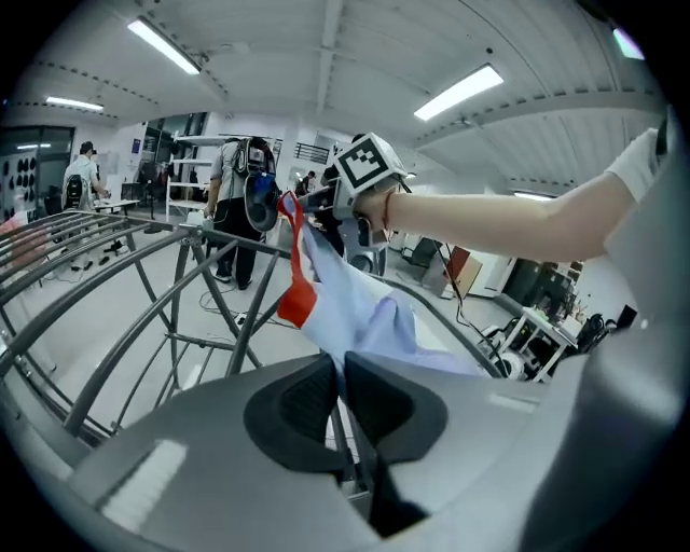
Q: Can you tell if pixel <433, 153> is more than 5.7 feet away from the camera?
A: yes
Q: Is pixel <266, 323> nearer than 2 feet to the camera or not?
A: no
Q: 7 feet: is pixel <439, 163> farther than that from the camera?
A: yes
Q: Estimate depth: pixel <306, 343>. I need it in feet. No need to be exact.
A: approx. 4 feet
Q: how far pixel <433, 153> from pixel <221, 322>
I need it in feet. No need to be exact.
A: approx. 15 feet
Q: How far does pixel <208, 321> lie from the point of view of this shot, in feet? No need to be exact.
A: approx. 4 feet
